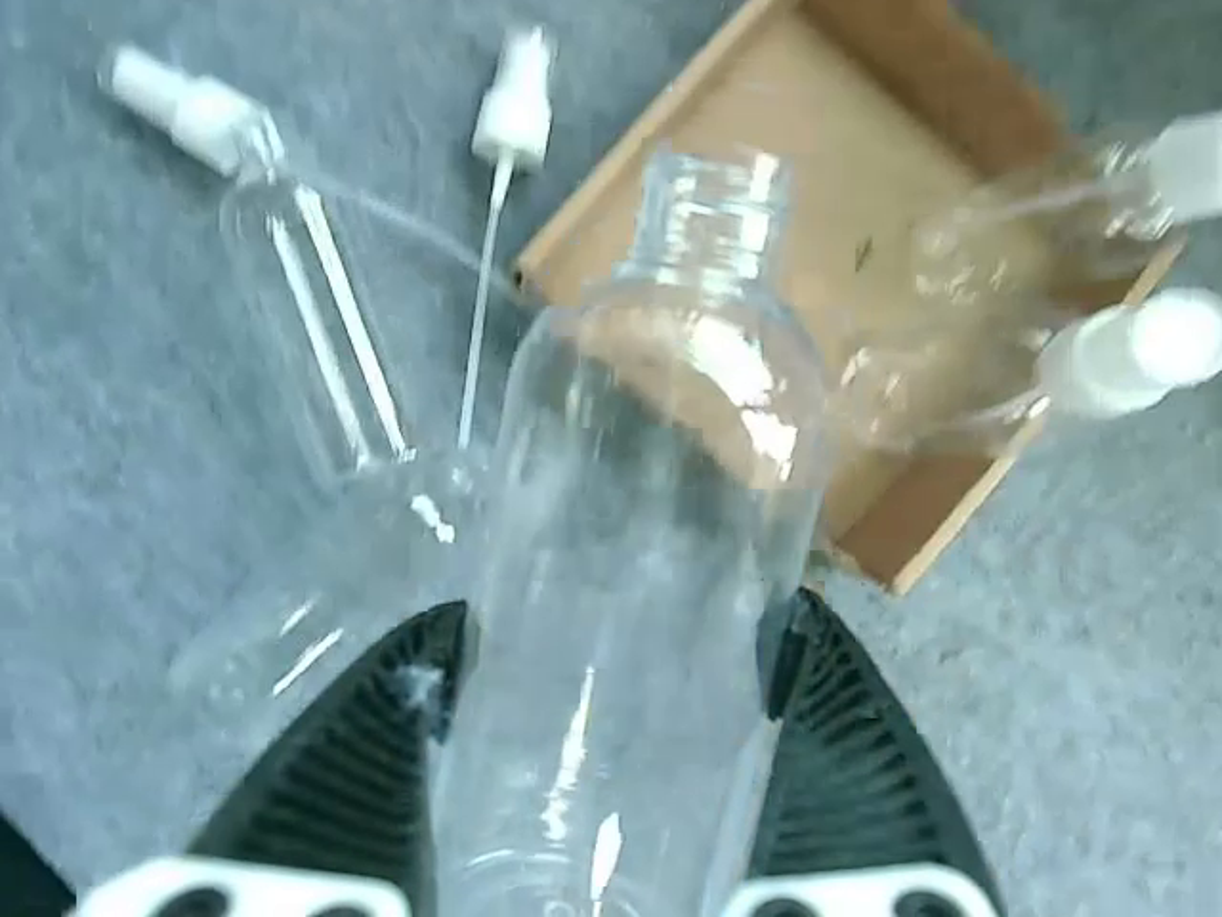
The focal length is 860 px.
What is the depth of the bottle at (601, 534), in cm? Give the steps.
Real size: about 4.9 cm
Opposite edges: (491, 515), (801, 570)
Size in the image = sqrt((801 - 491)^2 + (570 - 515)^2) = 315 px
Depth = focal length * real size / size in the image = 860 * 4.9 / 315 = 13.4 cm
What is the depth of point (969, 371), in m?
0.31
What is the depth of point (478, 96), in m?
0.28
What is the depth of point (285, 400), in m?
0.27
